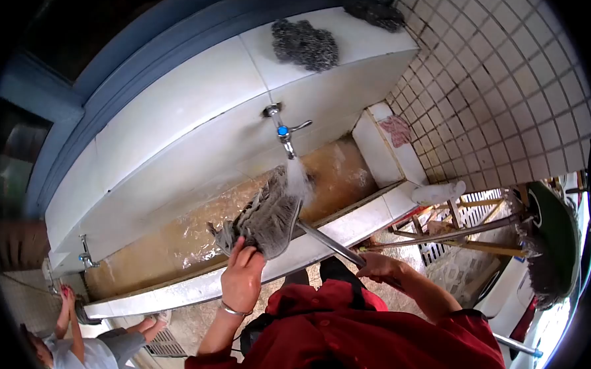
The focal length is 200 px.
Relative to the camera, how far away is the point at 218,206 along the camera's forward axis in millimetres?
829

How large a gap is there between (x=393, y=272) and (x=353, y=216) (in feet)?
0.71

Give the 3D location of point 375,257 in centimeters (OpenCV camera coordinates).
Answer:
(19.1, 17.5, 43.9)

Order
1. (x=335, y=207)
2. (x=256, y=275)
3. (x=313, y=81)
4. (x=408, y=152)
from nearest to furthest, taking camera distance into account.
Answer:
(x=256, y=275) < (x=313, y=81) < (x=408, y=152) < (x=335, y=207)

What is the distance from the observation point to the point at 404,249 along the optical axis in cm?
127.9

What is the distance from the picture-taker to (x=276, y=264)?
540 mm

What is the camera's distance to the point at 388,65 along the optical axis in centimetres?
39.3

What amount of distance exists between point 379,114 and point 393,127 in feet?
0.25

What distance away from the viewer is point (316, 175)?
833 millimetres

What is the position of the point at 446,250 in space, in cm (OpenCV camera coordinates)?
(126.2, 54.7, 128.2)

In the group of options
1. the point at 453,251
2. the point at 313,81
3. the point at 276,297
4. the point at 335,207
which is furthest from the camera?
the point at 453,251

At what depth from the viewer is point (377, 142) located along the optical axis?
2.151 feet

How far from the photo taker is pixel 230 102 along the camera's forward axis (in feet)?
1.08

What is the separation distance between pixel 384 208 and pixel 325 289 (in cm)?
29.4

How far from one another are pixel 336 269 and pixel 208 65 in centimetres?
85.4

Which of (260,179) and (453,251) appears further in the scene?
(453,251)

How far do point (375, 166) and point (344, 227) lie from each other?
32.2cm

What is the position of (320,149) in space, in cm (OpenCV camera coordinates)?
(10.4, -14.7, 83.3)

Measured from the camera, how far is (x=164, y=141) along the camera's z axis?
1.083 ft

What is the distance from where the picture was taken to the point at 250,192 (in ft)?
2.77

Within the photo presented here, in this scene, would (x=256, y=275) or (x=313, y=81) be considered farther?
(x=313, y=81)

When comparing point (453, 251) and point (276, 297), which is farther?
point (453, 251)

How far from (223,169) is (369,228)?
19.05 inches
